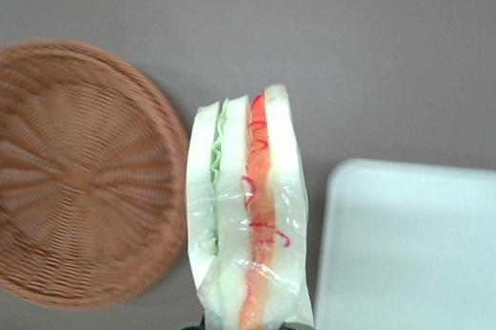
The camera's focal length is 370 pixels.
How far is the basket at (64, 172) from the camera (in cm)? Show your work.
True size: about 28.8 cm
Edges: (78, 42), (78, 309)
Size in the image = 309 - 42 = 267 px
Depth = focal length * true size / size in the image = 370 * 28.8 / 267 = 39.9 cm
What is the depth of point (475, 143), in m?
0.428
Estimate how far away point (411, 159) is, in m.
0.433
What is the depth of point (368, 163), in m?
0.433
